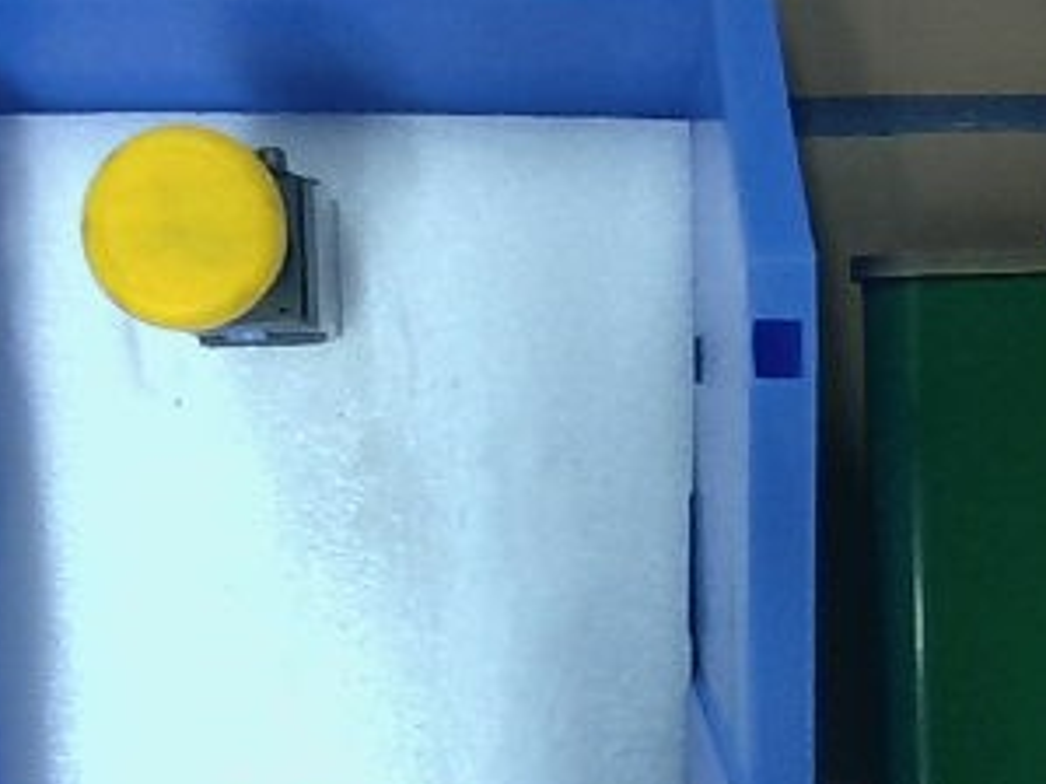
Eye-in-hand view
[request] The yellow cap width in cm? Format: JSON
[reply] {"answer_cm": 3.7}
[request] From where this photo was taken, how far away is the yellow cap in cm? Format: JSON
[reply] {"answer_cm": 30.0}
